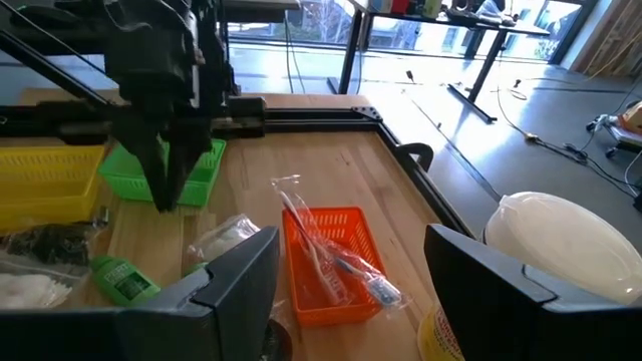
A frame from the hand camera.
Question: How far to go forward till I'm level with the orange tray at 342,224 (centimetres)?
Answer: 31.8 cm

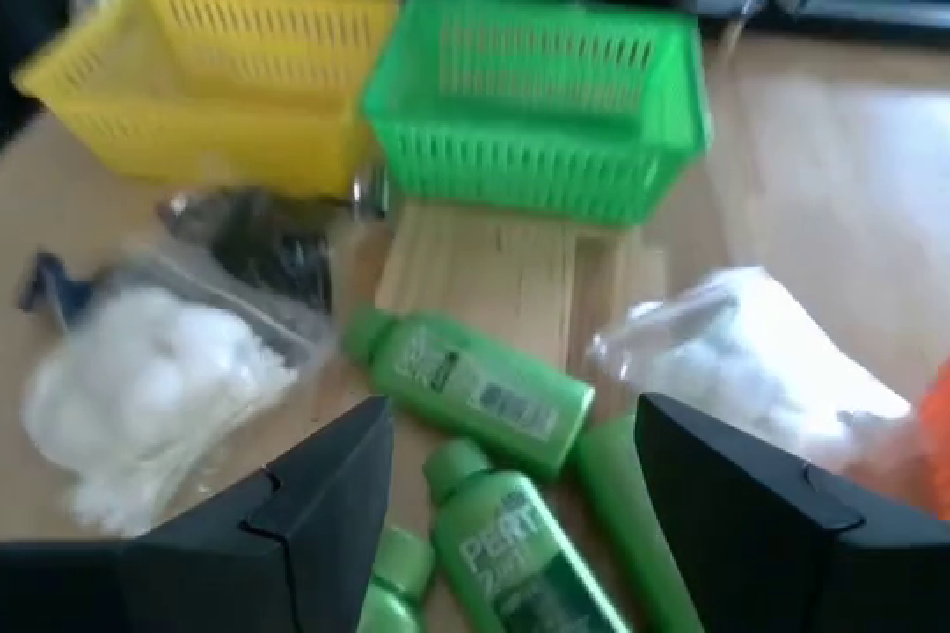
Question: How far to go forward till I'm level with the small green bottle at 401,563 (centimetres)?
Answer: 3.8 cm

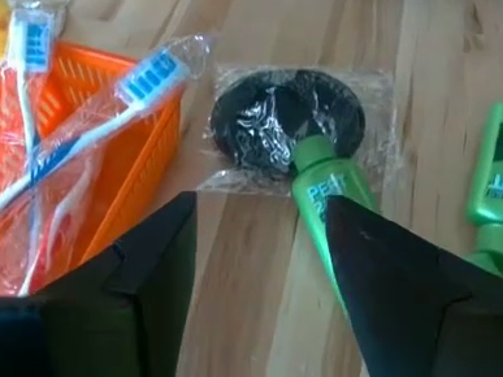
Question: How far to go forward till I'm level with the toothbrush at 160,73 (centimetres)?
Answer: 12.3 cm

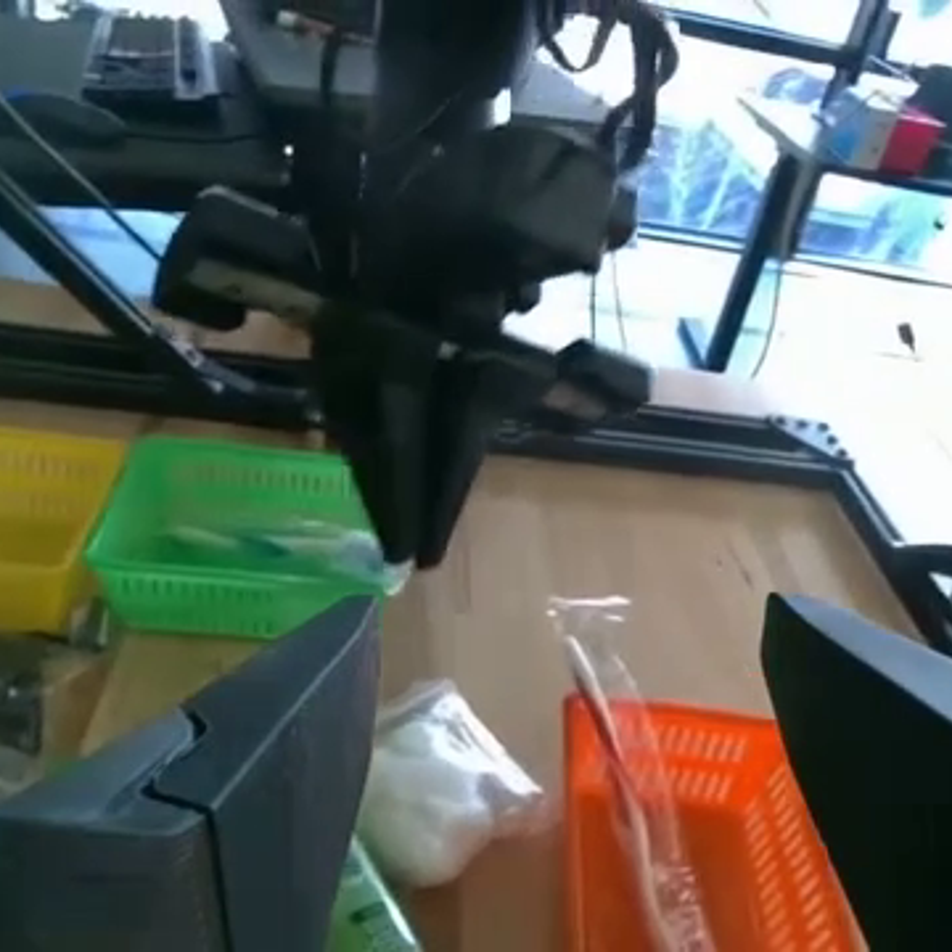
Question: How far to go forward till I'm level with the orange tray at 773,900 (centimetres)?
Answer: 18.8 cm

